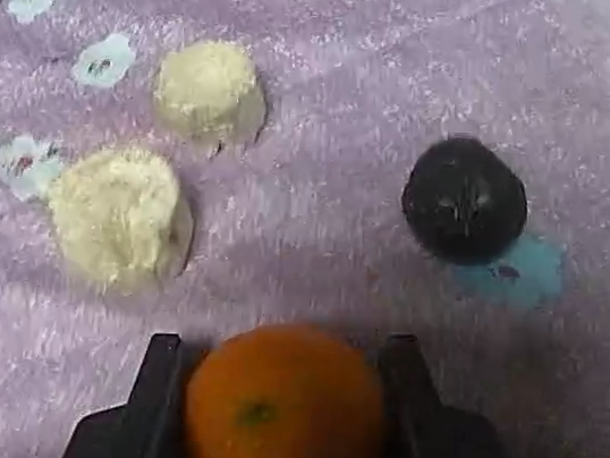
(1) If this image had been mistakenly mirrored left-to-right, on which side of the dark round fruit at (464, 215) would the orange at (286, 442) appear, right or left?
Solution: right
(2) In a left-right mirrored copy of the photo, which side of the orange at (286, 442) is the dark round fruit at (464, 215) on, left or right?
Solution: left
